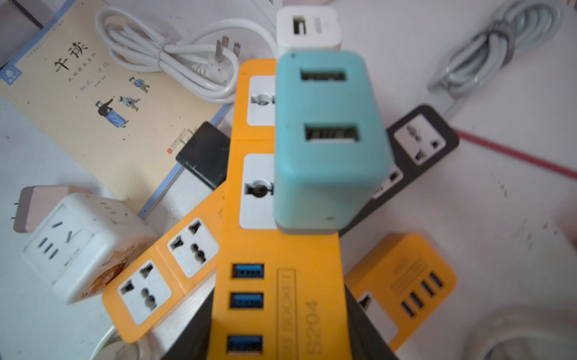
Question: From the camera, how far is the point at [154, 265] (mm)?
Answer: 167 millimeters.

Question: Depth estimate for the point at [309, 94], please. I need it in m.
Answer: 0.057 meters.

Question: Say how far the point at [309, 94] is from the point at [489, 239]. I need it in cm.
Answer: 25.1 centimeters.

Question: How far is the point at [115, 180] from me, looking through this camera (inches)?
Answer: 8.4 inches.

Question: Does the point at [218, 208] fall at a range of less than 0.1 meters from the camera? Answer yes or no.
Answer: No.

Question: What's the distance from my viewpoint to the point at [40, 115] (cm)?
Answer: 23.1 centimeters.

